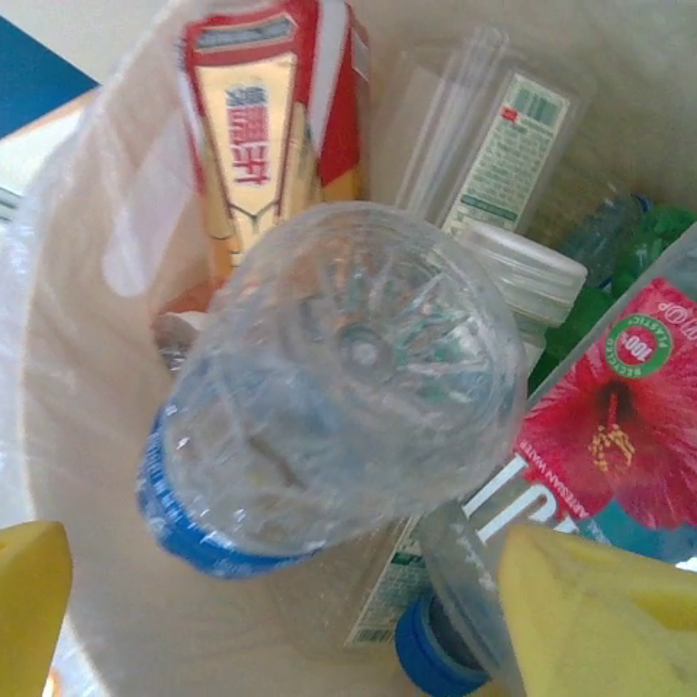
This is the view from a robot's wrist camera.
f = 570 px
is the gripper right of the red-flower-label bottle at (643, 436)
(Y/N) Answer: N
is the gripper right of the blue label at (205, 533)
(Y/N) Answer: Y
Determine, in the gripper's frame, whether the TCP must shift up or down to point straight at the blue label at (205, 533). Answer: It's down in the gripper's frame.
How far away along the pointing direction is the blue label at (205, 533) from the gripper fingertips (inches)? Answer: 1.5 inches in the pointing direction.
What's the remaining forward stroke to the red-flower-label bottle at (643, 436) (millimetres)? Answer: 22 millimetres more.
